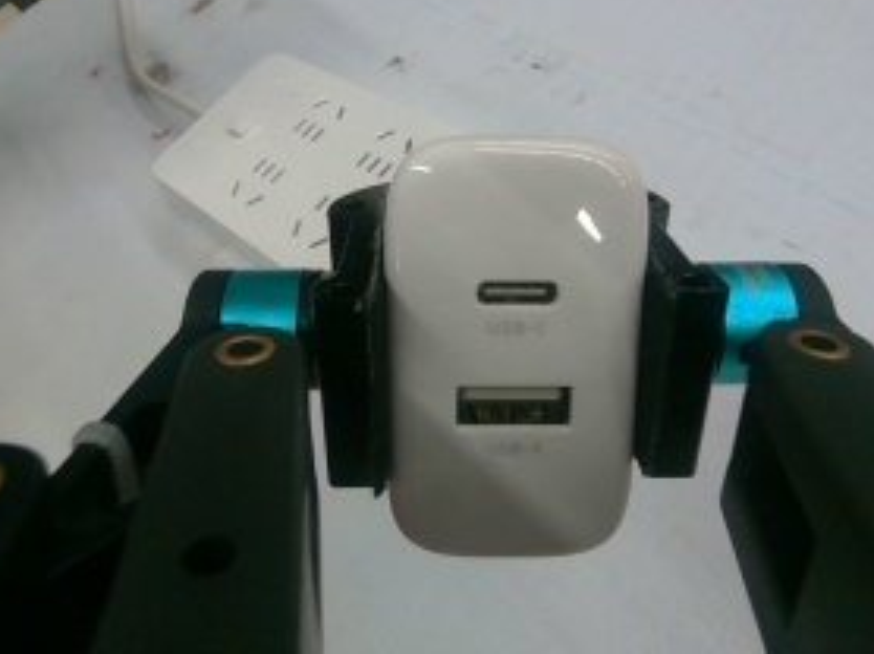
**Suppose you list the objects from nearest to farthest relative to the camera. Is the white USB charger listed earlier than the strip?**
yes

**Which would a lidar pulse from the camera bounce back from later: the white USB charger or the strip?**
the strip

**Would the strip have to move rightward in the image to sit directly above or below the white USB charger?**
yes

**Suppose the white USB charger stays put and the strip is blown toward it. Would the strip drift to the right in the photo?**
yes

